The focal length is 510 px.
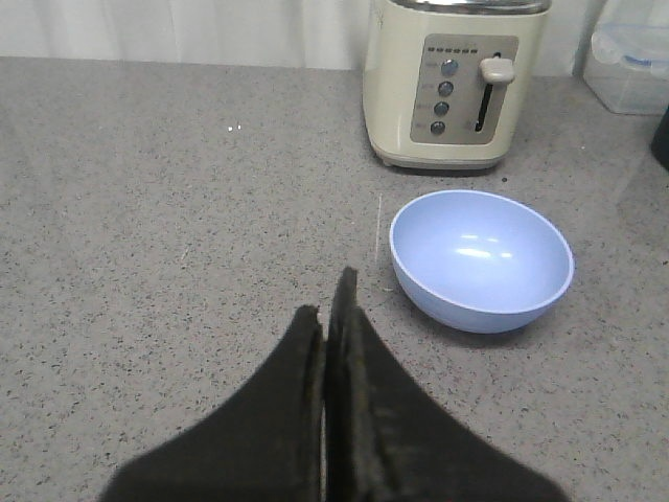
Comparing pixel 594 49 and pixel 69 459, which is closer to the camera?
pixel 69 459

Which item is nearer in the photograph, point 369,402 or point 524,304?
point 369,402

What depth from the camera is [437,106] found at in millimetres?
482

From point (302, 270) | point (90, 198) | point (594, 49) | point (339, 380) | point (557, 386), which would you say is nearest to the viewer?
point (339, 380)

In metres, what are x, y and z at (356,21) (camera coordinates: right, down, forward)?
(0.029, -0.281, 0.703)

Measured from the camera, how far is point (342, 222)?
48.2 cm

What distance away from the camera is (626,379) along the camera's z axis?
1.188 feet

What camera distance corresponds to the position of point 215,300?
0.404 metres

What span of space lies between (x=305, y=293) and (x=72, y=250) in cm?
20.6

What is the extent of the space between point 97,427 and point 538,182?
0.456 m

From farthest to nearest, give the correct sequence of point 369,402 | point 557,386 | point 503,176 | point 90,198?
point 503,176, point 90,198, point 557,386, point 369,402

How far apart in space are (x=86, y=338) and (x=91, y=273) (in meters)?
0.067

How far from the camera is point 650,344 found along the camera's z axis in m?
0.386

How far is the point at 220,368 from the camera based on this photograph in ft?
1.174

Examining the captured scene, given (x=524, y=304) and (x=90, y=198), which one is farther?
(x=90, y=198)

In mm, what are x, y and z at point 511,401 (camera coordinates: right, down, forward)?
(118, 116, 346)

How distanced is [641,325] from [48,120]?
64.1 cm

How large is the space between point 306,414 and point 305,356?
0.017m

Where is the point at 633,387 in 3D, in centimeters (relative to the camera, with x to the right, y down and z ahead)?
(20.6, 11.0, 35.7)

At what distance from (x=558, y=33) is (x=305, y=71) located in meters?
0.353

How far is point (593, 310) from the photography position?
41.0 centimetres

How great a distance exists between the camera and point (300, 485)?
0.053m

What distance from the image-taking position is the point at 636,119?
2.142 feet
